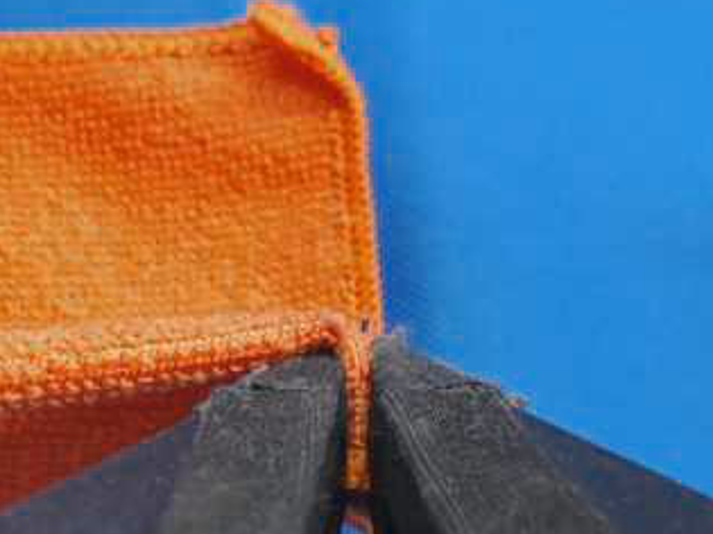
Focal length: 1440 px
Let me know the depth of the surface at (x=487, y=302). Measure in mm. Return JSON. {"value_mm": 243}
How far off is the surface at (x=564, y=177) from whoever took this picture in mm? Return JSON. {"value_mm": 254}
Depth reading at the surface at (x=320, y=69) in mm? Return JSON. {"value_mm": 242}
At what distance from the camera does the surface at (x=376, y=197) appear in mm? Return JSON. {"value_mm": 248}
